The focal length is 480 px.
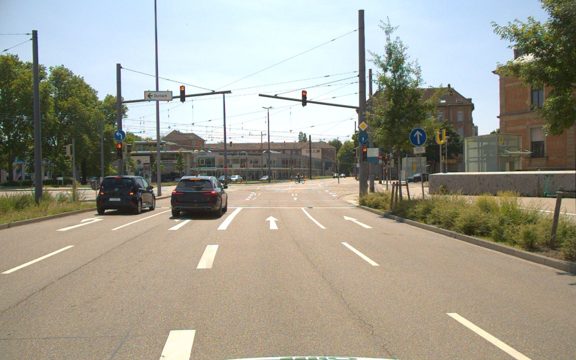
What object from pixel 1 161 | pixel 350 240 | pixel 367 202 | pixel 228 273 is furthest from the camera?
pixel 1 161

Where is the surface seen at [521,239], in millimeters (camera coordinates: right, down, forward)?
(4779, 1250, 10127)

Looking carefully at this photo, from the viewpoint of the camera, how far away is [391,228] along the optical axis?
14.5 meters

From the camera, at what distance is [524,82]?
31.4 feet

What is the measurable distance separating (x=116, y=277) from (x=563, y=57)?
865 centimetres

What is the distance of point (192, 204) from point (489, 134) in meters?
29.3

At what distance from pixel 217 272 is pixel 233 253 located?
2.04 meters

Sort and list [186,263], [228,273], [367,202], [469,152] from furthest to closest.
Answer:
[469,152] > [367,202] > [186,263] > [228,273]

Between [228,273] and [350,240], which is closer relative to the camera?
[228,273]

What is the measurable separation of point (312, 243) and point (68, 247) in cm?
527

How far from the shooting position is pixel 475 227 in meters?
12.2

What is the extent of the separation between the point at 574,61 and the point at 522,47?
955 millimetres

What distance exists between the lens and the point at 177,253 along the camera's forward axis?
966 cm

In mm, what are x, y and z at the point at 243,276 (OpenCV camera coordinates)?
(-759, 1465, 7466)

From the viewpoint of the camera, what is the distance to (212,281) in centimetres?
711

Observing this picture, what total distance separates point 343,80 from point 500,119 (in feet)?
86.4

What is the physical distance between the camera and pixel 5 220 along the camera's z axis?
49.0ft

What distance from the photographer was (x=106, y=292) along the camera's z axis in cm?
633

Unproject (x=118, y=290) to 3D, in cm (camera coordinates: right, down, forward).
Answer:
(-231, 143, 642)

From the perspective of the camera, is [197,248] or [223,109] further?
[223,109]

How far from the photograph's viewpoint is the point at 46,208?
17789 mm

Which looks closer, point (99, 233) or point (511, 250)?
point (511, 250)

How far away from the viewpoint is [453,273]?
7899 millimetres
